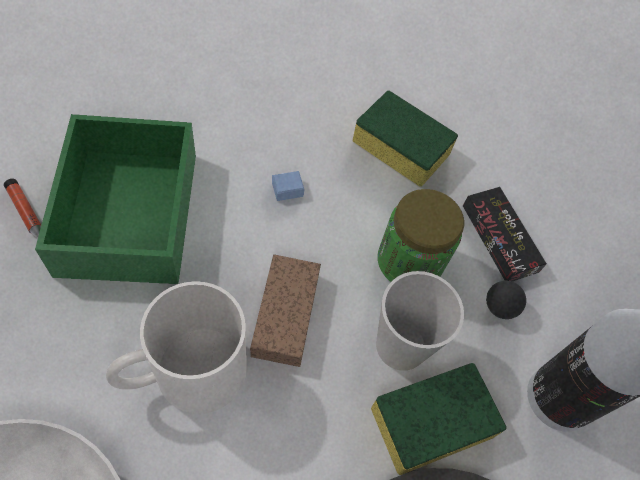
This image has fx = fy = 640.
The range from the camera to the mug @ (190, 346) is 61.8 cm.
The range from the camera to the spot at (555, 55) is 87.3 cm.
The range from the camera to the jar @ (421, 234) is 59.9 cm.
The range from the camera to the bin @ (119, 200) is 69.2 cm.
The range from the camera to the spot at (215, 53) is 81.6 cm.
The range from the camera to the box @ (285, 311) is 61.9 cm.
